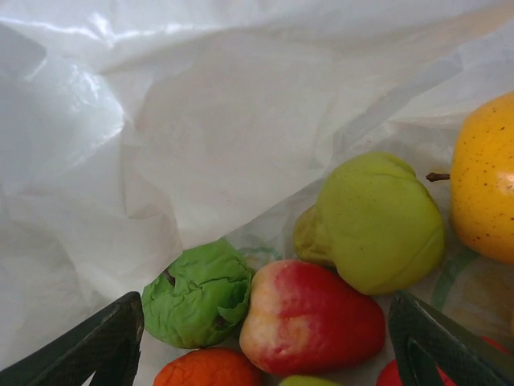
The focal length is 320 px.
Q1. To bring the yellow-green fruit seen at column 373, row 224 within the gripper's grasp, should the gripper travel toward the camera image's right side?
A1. Yes

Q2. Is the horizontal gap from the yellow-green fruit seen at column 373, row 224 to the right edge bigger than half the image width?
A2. No

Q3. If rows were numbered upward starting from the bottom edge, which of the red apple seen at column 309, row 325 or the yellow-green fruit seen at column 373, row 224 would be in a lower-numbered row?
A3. The red apple

